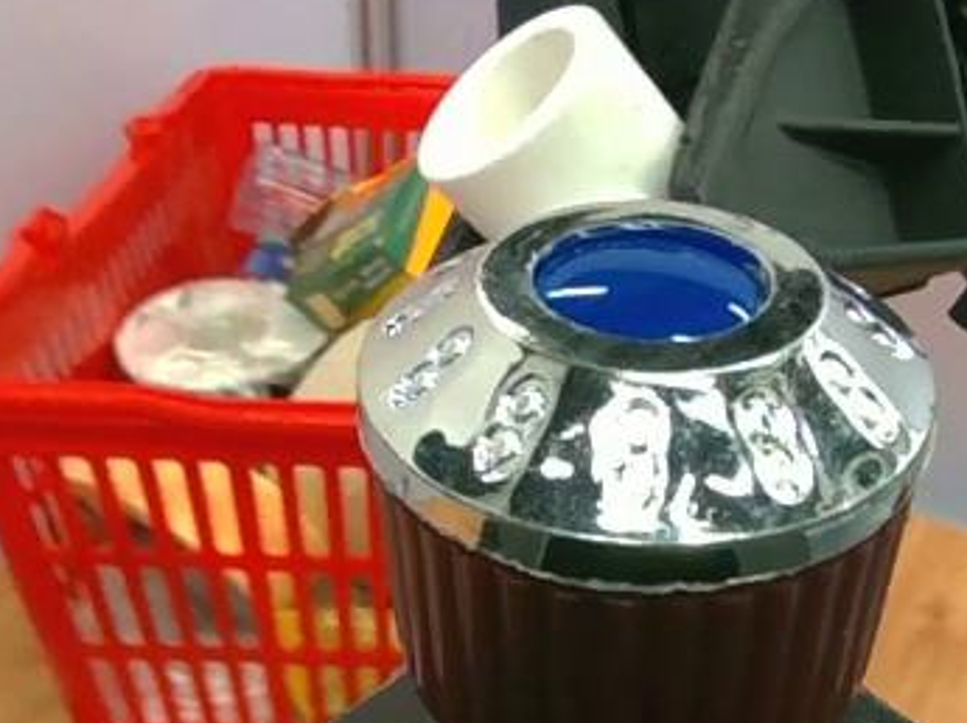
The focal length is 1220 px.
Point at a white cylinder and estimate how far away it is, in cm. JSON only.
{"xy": [556, 130], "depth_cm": 16.0}
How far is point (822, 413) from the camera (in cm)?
7.2
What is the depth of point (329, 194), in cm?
71.9
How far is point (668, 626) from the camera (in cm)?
7.0
